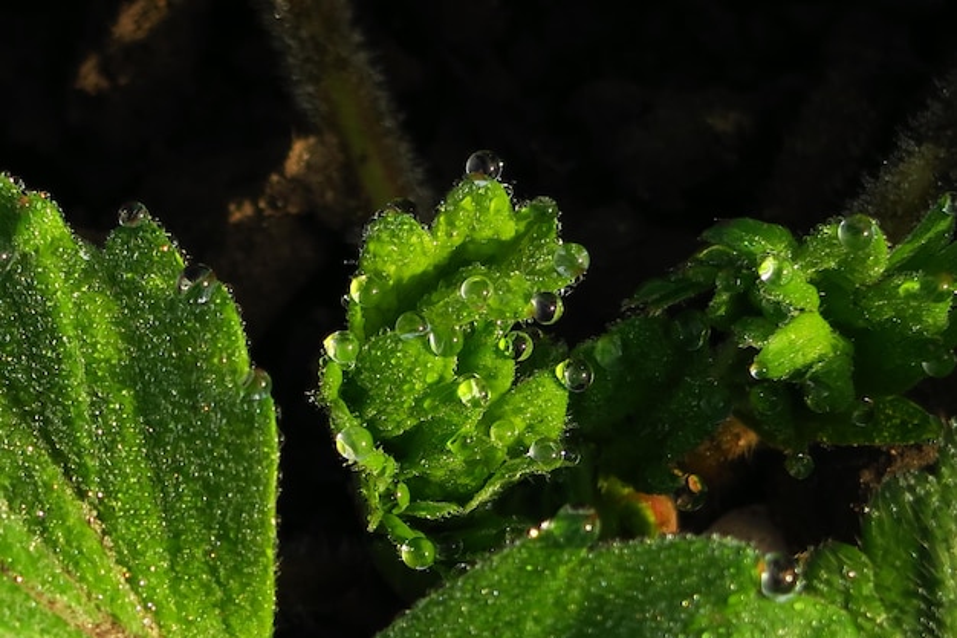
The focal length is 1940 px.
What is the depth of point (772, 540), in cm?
10.7
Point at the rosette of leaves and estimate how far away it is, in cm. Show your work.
Location: (451, 360)
Edge pixels: (408, 562), (494, 158)
Size in pixels = sqrt((494 - 408)^2 + (562 - 158)^2) = 413 px
Real size: about 1.9 cm
Distance from the camera = focal length * real size / size in pixels = 1940 * 1.9 / 413 = 8.9 cm
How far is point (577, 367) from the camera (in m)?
0.093
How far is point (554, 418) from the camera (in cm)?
9.1
